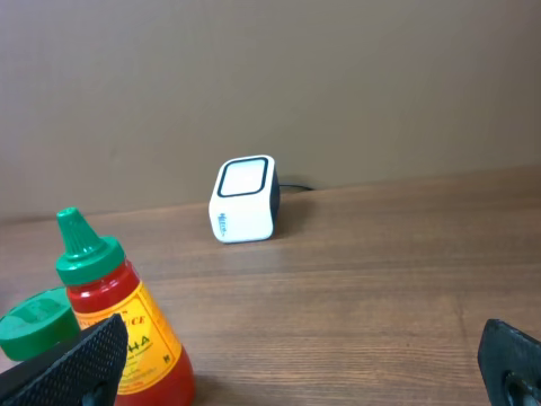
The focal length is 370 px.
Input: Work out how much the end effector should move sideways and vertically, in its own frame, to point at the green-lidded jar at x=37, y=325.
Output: Left 8.5 in, then down 5.6 in.
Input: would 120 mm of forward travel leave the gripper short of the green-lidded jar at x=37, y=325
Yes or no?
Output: Yes.
